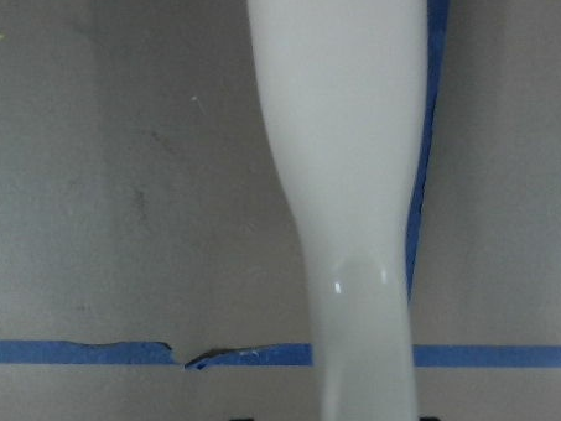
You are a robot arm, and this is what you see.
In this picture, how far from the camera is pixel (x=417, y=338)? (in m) 0.216 metres
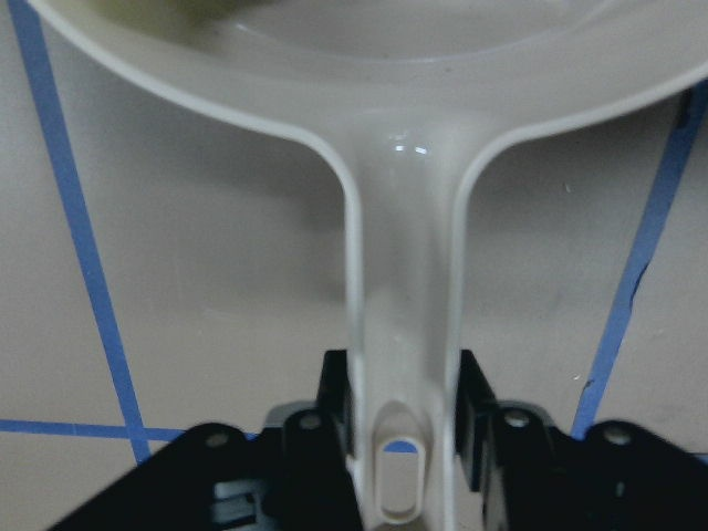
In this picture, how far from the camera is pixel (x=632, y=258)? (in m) 0.217 metres
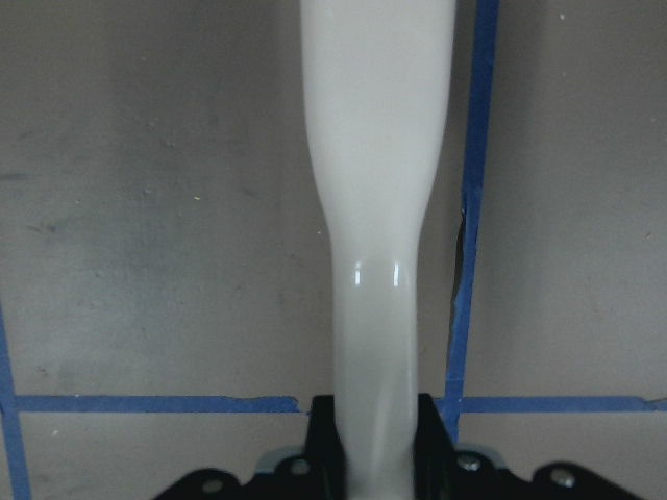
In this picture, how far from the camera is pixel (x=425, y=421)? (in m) 0.139 metres
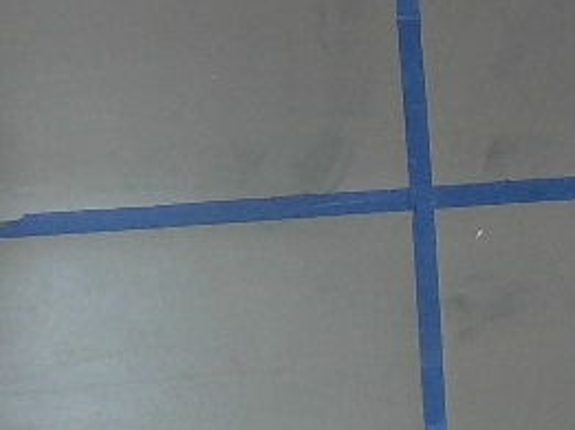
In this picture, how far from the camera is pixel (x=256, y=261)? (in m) 0.449 metres
